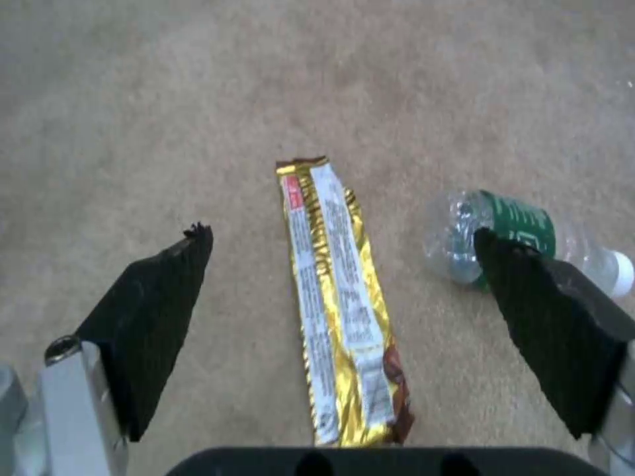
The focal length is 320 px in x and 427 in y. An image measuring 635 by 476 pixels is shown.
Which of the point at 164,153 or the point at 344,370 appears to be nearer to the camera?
the point at 344,370

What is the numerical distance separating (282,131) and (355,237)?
120 millimetres

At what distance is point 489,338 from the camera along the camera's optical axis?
10.28 inches

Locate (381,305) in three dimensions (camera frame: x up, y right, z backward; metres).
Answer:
(-0.040, 0.050, -0.253)

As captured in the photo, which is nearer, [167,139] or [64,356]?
[64,356]

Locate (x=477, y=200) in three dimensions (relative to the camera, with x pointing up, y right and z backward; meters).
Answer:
(0.021, 0.122, -0.248)

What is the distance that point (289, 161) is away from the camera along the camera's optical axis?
1.028 ft

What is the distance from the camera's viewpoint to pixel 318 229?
10.57 inches

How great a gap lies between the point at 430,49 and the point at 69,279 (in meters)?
0.469

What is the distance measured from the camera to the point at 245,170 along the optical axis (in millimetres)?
299

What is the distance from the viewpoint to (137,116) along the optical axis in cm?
30.7

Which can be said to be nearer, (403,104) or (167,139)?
(167,139)

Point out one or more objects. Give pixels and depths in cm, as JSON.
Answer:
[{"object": "floor", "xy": [198, 99], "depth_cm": 33.2}, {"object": "yellow snack wrapper", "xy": [340, 305], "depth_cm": 24.1}]

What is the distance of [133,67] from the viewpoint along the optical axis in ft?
1.107

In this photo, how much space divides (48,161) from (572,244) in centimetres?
43.5

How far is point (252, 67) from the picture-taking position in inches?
14.64

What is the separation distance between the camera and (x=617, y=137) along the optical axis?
1.434 feet

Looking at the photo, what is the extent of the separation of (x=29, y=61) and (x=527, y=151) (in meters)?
0.545
